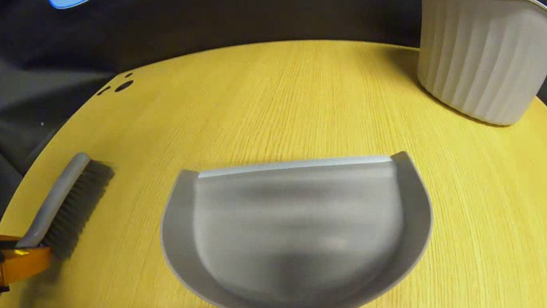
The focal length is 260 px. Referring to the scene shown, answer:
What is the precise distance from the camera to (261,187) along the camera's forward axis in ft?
0.624

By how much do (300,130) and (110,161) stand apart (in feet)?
0.817

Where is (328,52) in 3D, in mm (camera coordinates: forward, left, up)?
(421, -93, 215)

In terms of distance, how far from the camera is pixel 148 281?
0.167 meters

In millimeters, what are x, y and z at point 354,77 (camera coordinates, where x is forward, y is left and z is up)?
(343, -113, 131)

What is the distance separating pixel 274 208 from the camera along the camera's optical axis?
0.180 metres

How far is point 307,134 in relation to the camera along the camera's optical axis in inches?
10.32

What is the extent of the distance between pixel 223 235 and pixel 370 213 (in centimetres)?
10.7

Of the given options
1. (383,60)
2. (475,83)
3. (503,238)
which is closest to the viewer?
(503,238)

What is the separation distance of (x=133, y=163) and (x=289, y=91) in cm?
22.2

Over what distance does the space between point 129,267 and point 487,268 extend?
310 mm

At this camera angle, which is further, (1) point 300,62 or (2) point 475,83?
(1) point 300,62

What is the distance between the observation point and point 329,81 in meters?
0.339

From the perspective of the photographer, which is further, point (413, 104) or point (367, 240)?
point (413, 104)

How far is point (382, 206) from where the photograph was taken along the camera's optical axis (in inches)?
6.60

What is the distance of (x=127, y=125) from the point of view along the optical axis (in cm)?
35.1

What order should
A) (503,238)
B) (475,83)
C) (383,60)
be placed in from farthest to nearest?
(383,60) → (475,83) → (503,238)

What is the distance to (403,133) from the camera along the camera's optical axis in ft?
0.815

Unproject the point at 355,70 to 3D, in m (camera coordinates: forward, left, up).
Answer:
(0.360, -0.121, 0.152)

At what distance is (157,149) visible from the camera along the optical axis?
288 millimetres

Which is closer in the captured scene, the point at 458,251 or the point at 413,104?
the point at 458,251

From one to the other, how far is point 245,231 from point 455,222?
17.4cm

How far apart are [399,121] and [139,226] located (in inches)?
11.82
